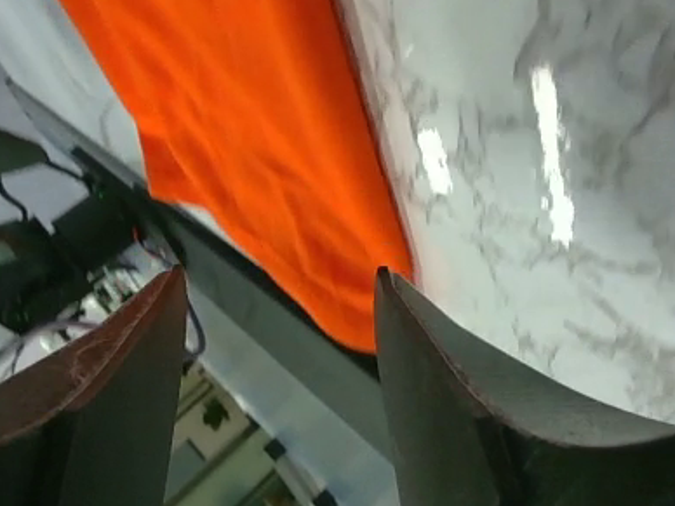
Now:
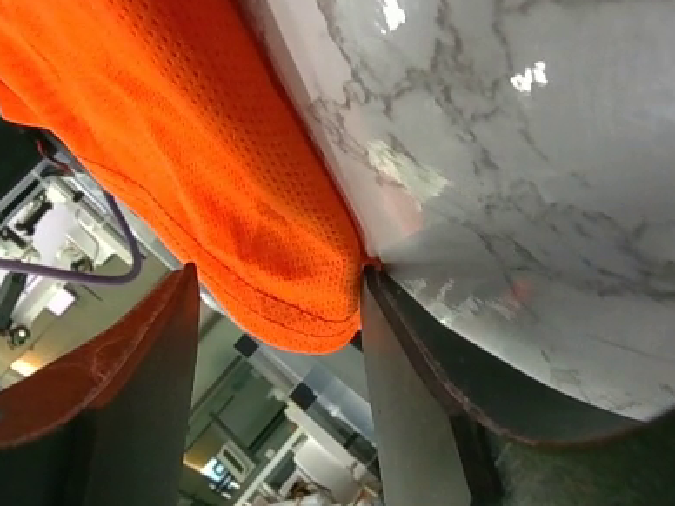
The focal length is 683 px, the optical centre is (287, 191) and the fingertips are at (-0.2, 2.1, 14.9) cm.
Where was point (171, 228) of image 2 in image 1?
[283, 268]
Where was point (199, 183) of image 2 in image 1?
[307, 231]
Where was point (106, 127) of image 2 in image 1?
[248, 194]
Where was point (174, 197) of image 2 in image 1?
[290, 243]
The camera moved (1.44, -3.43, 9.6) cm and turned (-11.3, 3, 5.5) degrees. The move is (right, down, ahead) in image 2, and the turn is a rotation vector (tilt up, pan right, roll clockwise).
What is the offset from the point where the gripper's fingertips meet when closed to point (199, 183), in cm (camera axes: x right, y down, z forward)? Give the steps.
Match in image 1: (307, 231)
Lens distortion: small
Without the rotation = (307, 231) rotated by (11.3, -3, -5.5) degrees = (268, 95)
Shift in y = 95 - 183 = -88 px
Pixels from centre = 95 - 191 = -96 px
Depth = (focal length * move down - pixels from centre * move ahead) / shift = (683 * (-3.43) - (-96) * 9.6) / (-88) = (-2342.69 - (-921.6)) / (-88) = -1421.09 / (-88) = 16.1 cm
Right of the camera = (x - centre x) * depth / focal length = (199 - 287) * 16.1 / 683 = -2.1 cm
Down from the camera = (y - centre y) * depth / focal length = (183 - 191) * 16.1 / 683 = -0.2 cm
From the fingertips = (right, down, depth) - fingertips = (-2.1, -0.2, 16.1) - (-0.2, 2.1, 14.9) = (-1.9, -2.3, 1.2) cm
Is that point where the fingertips would close? no
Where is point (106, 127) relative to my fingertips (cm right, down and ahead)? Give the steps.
Match in image 1: (248, 194)
Lens distortion: small
Without the rotation = (248, 194) rotated by (11.3, -3, -5.5) degrees = (205, 63)
Shift in x = 205 - 106 = 99 px
Pixels from centre = 205 - 287 = -82 px
Depth = (focal length * move right - pixels from centre * move ahead) / shift = (683 * 1.44 - (-82) * 9.6) / 99 = (983.52 - (-787.2)) / 99 = 1770.72 / 99 = 17.9 cm
Right of the camera = (x - centre x) * depth / focal length = (106 - 287) * 17.9 / 683 = -4.7 cm
Down from the camera = (y - centre y) * depth / focal length = (127 - 191) * 17.9 / 683 = -1.7 cm
From the fingertips = (right, down, depth) - fingertips = (-4.7, -1.7, 17.9) - (-0.2, 2.1, 14.9) = (-4.5, -3.8, 3.0) cm
Is that point where the fingertips would close? no
